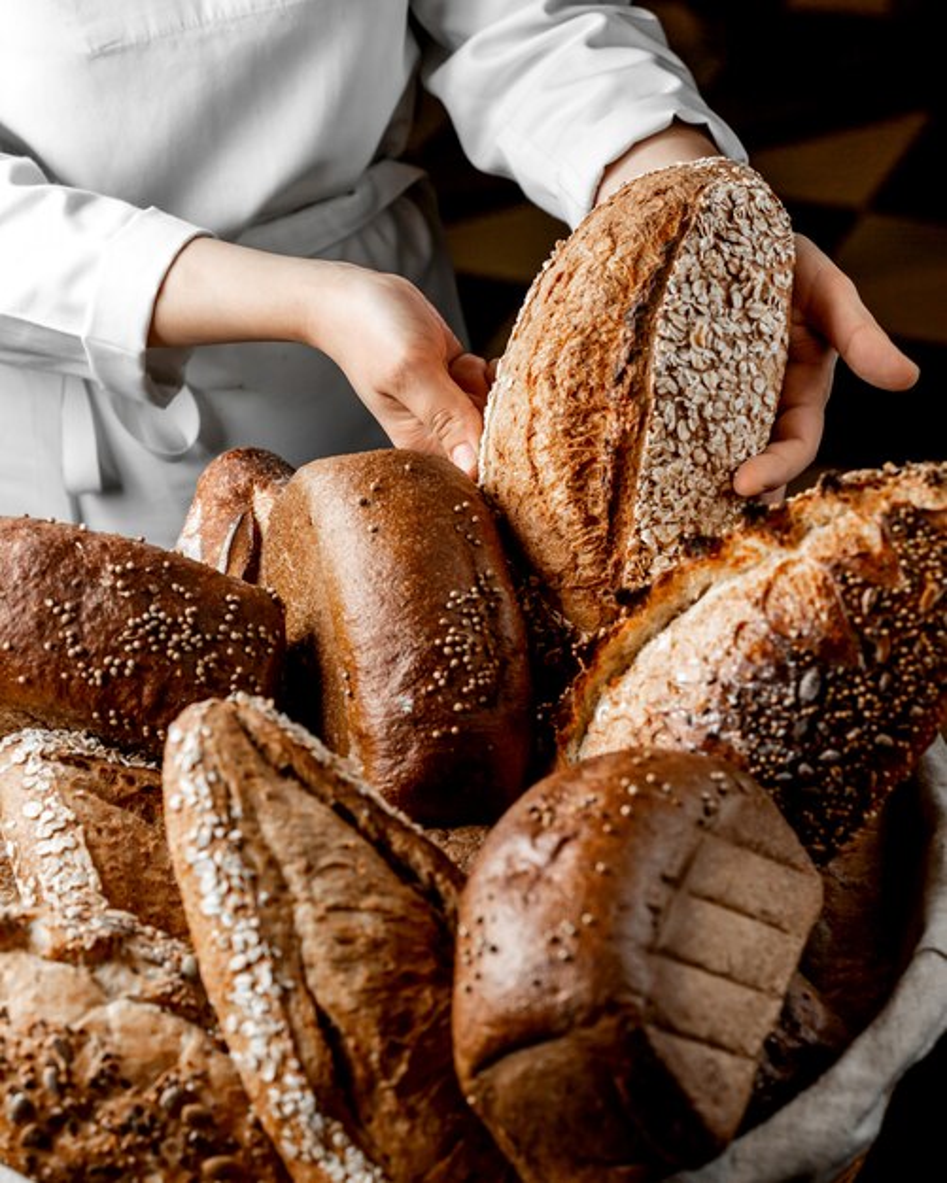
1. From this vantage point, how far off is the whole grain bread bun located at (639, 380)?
42.3 inches
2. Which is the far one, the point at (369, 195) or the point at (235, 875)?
The point at (369, 195)
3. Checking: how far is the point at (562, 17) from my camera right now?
57.6 inches
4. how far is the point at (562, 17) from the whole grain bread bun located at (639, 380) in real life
19.1 inches
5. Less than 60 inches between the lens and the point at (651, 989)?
Yes
